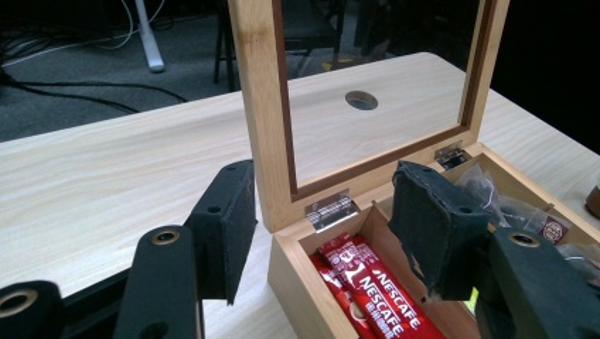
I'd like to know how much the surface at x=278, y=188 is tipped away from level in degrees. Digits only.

69

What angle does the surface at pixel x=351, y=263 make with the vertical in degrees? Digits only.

79

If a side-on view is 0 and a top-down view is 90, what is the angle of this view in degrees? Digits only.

46

